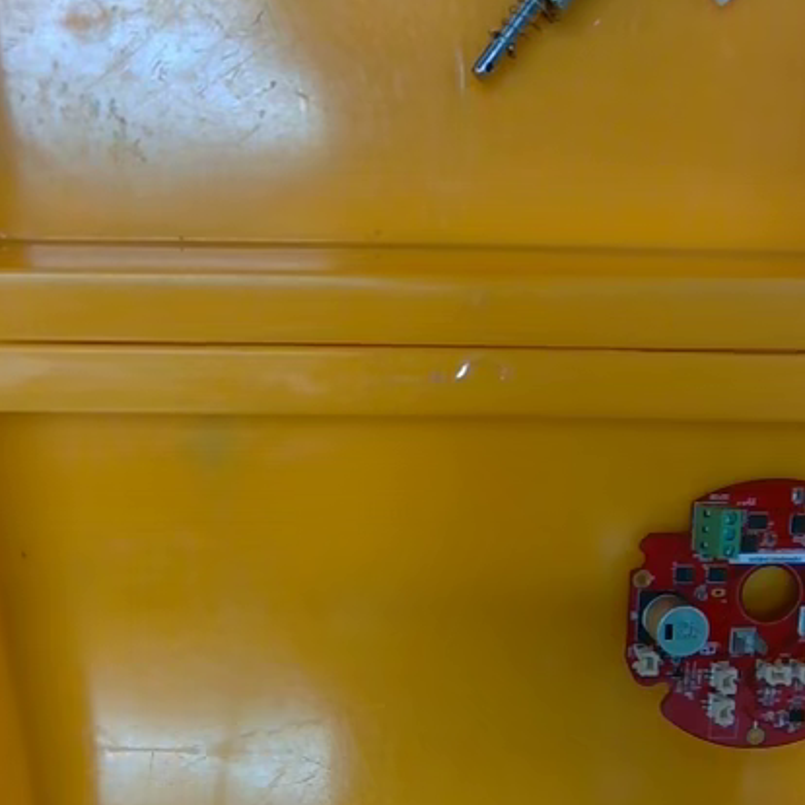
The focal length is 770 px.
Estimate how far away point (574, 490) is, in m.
0.244
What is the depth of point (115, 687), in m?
0.271
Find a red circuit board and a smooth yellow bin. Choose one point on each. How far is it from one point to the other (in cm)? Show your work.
Red circuit board: pixel (802, 669), depth ≈ 24.9 cm
Smooth yellow bin: pixel (300, 450), depth ≈ 23.9 cm
Offset in the image plane ≈ 17.8 cm
Depth offset = 24.9 − 23.9 = 1.0 cm
Straight-line distance = √(offset in the image plane² + depth offset²) = √(17.8² + 1.0²) = 17.8 cm
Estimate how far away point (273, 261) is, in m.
0.206
